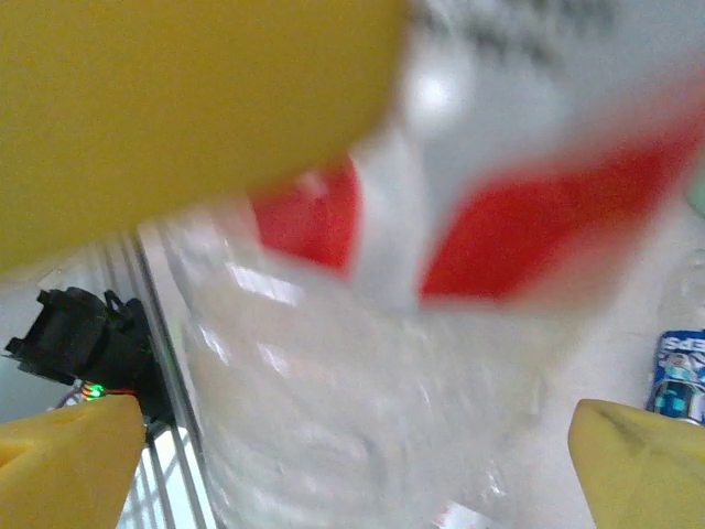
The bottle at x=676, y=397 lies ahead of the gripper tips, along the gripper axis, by 12.6 cm.
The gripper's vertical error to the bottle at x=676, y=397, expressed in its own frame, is 11.3 cm down.
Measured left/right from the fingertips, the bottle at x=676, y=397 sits 19.2 cm to the right.
